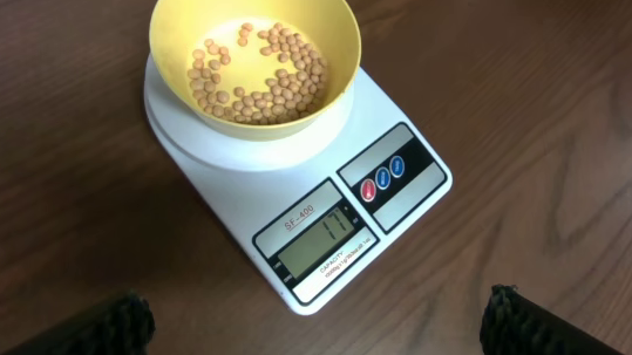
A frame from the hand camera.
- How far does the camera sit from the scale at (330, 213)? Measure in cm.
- 25.4 centimeters
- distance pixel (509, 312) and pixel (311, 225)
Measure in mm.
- 166 millimeters
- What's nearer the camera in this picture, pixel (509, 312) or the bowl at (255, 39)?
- pixel (509, 312)
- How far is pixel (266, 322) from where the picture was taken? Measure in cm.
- 24.4 centimeters
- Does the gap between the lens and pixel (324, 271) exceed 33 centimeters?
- nope
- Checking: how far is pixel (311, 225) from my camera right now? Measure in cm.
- 25.0 centimeters
